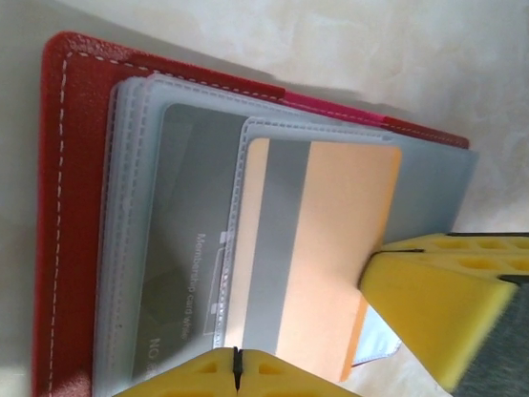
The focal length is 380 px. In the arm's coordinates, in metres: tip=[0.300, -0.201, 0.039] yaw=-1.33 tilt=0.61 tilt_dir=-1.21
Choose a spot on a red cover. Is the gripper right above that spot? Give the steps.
Red cover: at (71, 240)
Going straight down, the gripper lands at: (211, 341)
Gap right in the picture ≈ -0.029 m
Gap up in the picture ≈ 0.035 m
Picture right, in the arm's axes = (cos(yaw), sin(yaw)) = (cos(-1.33), sin(-1.33)) = (0.238, -0.971)
Picture up, in the arm's axes = (-sin(yaw), cos(yaw)) = (0.971, 0.238)
Move = gap right * picture right + gap up * picture up = -0.029 * (0.238, -0.971) + 0.035 * (0.971, 0.238) = (0.027, 0.036) m
Target = tip + move = (0.300, -0.201) + (0.027, 0.036) = (0.327, -0.165) m
Distance to move = sqrt(0.027^2 + 0.036^2) = 0.045 m
Lined up (within 0.02 m)? 0.045 >= 0.02, so no
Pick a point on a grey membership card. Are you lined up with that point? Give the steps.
Grey membership card: at (189, 259)
Going straight down, the gripper lands at: (211, 341)
Gap right in the picture ≈ -0.005 m
Gap up in the picture ≈ 0.027 m
Picture right, in the arm's axes = (cos(yaw), sin(yaw)) = (cos(-1.33), sin(-1.33)) = (0.238, -0.971)
Picture up, in the arm's axes = (-sin(yaw), cos(yaw)) = (0.971, 0.238)
Move = gap right * picture right + gap up * picture up = -0.005 * (0.238, -0.971) + 0.027 * (0.971, 0.238) = (0.025, 0.011) m
Target = tip + move = (0.300, -0.201) + (0.025, 0.011) = (0.325, -0.190) m
Distance to move = sqrt(0.025^2 + 0.011^2) = 0.027 m
Lined up (within 0.02 m)? 0.027 >= 0.02, so no
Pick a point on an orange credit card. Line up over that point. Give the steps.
Orange credit card: at (337, 248)
Going straight down, the gripper lands at: (211, 341)
Gap right in the picture ≈ 0.045 m
Gap up in the picture ≈ 0.018 m
Picture right, in the arm's axes = (cos(yaw), sin(yaw)) = (cos(-1.33), sin(-1.33)) = (0.238, -0.971)
Picture up, in the arm's axes = (-sin(yaw), cos(yaw)) = (0.971, 0.238)
Move = gap right * picture right + gap up * picture up = 0.045 * (0.238, -0.971) + 0.018 * (0.971, 0.238) = (0.028, -0.039) m
Target = tip + move = (0.300, -0.201) + (0.028, -0.039) = (0.328, -0.240) m
Distance to move = sqrt(0.028^2 + (-0.039)^2) = 0.048 m
Already lined up (within 0.02 m)? 0.048 >= 0.02, so no
